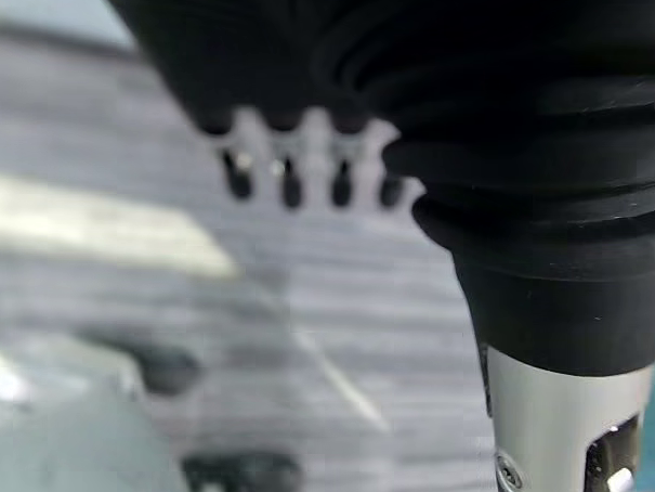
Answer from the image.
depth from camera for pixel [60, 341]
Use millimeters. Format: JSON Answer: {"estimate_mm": 425}
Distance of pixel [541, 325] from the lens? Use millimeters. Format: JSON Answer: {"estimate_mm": 89}
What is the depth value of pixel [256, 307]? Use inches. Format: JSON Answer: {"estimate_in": 19.9}
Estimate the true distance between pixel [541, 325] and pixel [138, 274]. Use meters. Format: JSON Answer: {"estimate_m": 0.495}
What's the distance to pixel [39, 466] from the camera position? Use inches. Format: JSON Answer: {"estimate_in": 8.0}
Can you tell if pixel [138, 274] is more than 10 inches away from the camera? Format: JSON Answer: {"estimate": true}
